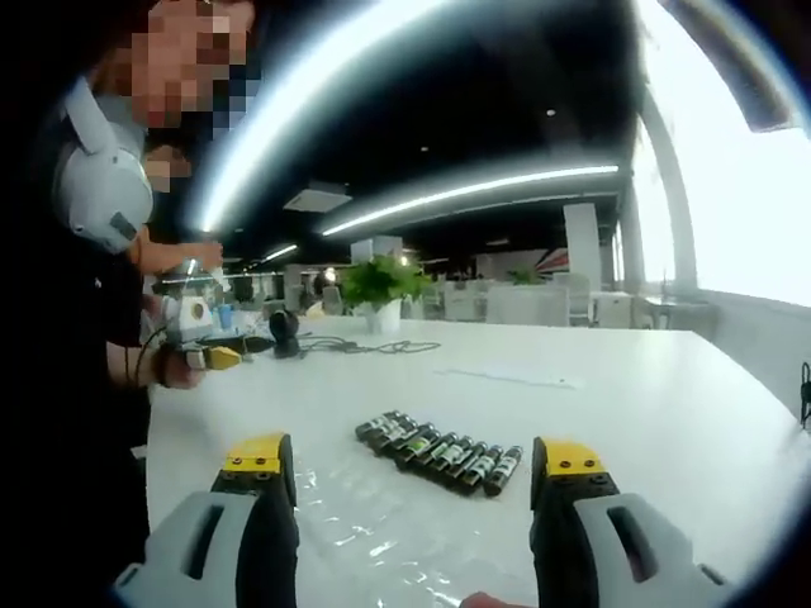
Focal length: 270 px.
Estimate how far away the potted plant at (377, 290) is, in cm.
108.4
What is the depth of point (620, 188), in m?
3.261
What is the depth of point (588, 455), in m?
0.079
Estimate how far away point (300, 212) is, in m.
4.357
